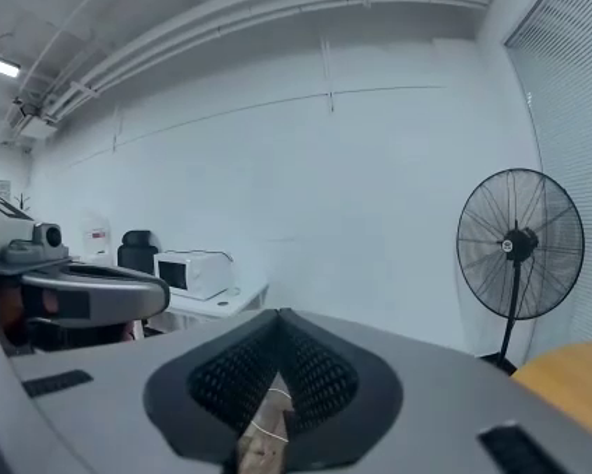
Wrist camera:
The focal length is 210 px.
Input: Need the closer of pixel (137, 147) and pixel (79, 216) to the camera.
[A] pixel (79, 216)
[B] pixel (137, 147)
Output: [B]
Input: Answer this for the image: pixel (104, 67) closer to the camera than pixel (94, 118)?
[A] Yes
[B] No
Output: [A]
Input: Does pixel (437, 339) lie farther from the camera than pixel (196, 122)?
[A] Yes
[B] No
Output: [B]
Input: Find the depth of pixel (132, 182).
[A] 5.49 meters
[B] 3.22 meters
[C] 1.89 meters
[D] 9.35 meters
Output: [C]
